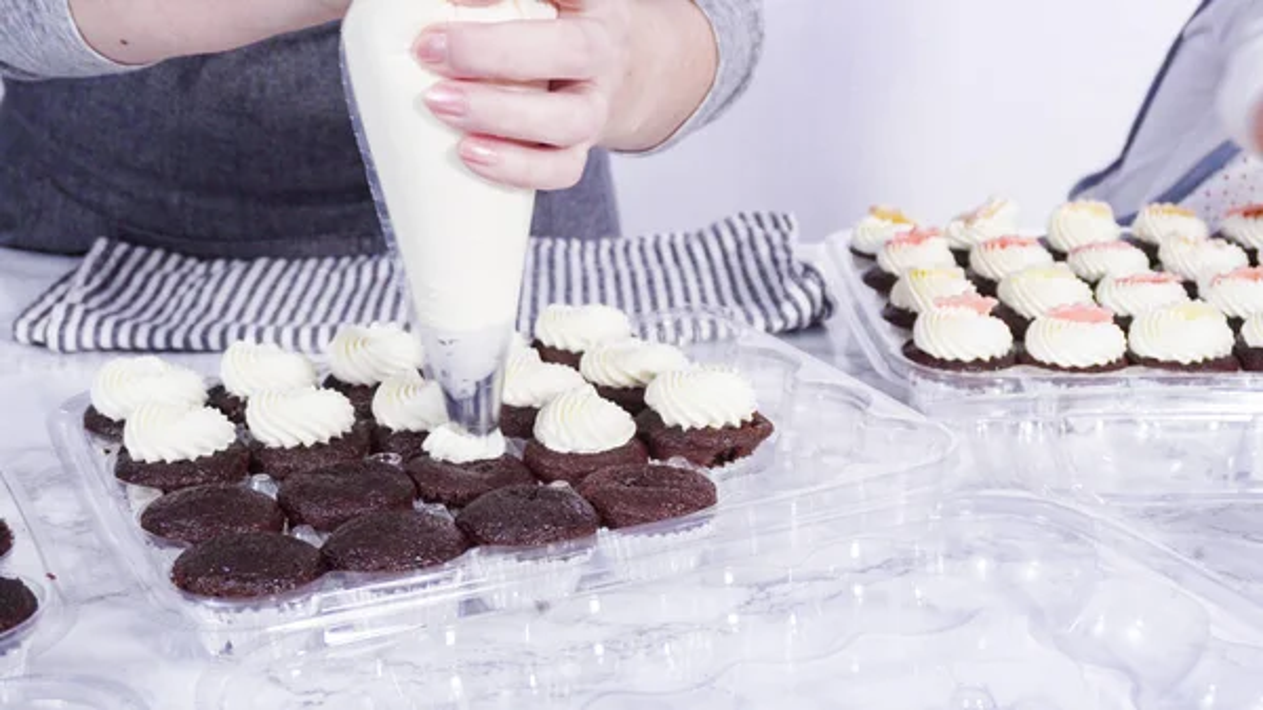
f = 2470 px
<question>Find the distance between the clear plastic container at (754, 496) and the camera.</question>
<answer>Approx. 81.8 cm</answer>
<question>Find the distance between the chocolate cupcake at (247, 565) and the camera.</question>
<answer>Approx. 75.3 cm</answer>
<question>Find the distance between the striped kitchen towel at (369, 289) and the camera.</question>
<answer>Approx. 107.2 cm</answer>
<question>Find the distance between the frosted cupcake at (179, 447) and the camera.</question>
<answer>Approx. 84.3 cm</answer>
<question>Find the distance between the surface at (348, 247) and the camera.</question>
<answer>Approx. 114.2 cm</answer>
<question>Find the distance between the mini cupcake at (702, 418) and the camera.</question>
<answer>Approx. 87.1 cm</answer>
